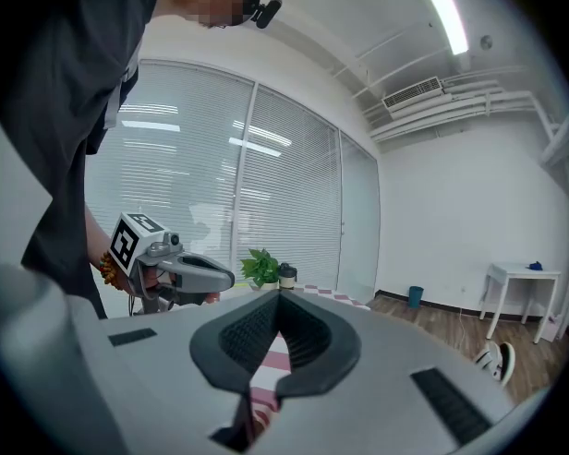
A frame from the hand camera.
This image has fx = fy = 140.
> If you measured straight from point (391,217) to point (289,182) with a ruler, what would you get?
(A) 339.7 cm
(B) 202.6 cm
(B) 202.6 cm
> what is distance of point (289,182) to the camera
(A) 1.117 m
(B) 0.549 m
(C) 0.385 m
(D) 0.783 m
(A) 1.117 m
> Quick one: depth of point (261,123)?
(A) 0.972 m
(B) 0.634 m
(A) 0.972 m
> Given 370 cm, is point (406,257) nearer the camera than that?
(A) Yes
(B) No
(A) Yes
